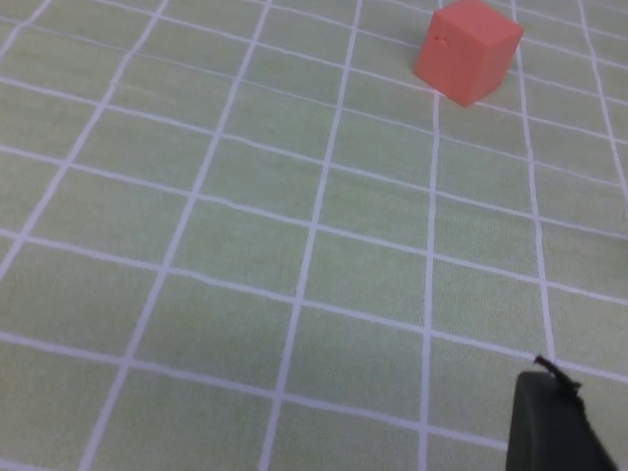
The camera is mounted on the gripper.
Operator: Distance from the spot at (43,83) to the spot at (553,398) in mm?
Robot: Approximately 267mm
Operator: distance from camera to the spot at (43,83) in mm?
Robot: Approximately 307mm
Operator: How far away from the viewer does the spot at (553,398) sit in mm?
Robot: Approximately 99mm
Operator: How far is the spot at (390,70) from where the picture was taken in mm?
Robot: Approximately 377mm
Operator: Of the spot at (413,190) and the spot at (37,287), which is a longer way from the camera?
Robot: The spot at (413,190)
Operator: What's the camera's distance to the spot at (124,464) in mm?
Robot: Approximately 200mm
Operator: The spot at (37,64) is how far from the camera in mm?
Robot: Approximately 314mm
